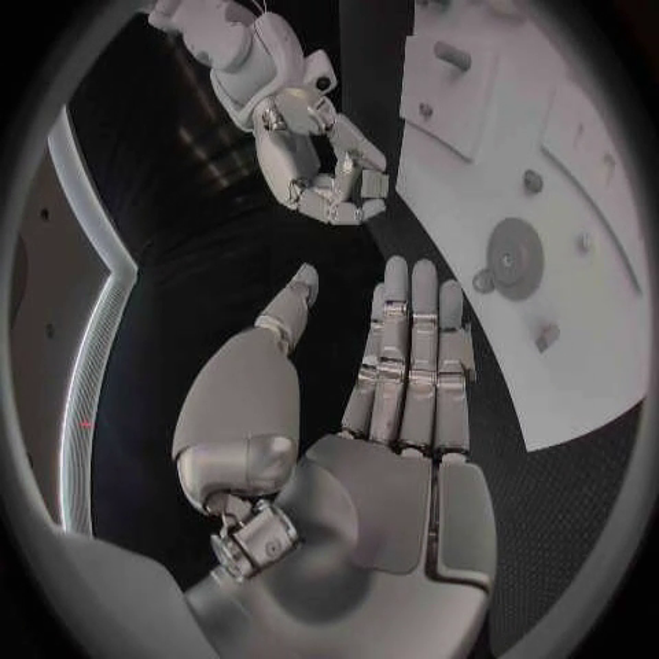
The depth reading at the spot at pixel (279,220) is 111.8 cm.
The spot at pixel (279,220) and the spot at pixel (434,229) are 111.7 cm apart.
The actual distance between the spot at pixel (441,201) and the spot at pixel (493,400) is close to 21.4 cm.
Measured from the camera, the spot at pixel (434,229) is 23.1 cm away.
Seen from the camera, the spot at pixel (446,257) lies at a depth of 21.9 cm.
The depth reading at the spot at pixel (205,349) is 71.4 cm.
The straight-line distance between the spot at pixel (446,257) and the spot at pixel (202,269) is 123.2 cm.
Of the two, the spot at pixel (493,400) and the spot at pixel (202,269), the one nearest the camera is the spot at pixel (493,400).
